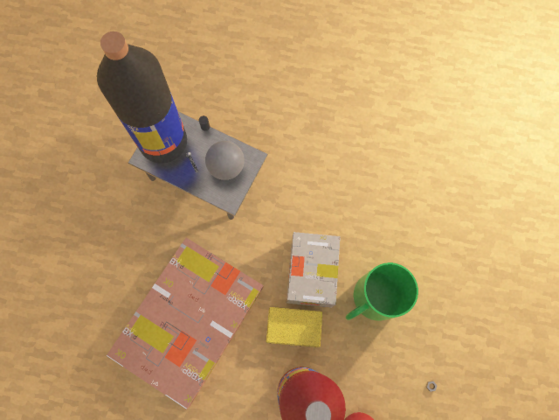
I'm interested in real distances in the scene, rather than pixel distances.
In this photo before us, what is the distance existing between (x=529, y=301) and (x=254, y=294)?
0.512 m

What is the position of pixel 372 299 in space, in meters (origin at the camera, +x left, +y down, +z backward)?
(-0.172, 0.165, -0.959)

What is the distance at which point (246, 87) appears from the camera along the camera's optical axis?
3.503 feet

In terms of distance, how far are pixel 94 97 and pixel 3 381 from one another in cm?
55.8

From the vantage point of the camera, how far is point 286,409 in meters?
0.680

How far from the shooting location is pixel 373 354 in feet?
3.079

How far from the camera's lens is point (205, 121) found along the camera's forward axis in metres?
0.914

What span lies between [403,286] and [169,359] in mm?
430

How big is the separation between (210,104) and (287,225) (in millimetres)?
295

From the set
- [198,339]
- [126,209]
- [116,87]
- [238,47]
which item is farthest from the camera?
[238,47]

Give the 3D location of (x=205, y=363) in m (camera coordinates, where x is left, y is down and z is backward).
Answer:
(0.127, 0.264, -0.896)

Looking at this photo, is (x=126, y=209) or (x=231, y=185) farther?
(x=126, y=209)

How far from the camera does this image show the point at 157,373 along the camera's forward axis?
89.0 centimetres

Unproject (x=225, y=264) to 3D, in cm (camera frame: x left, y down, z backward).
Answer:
(9.7, 9.9, -94.0)

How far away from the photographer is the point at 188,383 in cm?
88.7

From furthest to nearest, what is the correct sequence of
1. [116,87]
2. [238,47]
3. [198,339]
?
[238,47] > [198,339] > [116,87]

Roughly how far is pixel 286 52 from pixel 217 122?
0.691 feet

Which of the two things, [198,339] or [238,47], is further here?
[238,47]

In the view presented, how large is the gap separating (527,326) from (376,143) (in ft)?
1.458

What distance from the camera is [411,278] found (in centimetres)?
87.0

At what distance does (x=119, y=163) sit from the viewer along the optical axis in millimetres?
1020

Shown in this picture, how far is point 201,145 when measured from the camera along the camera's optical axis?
0.934 metres
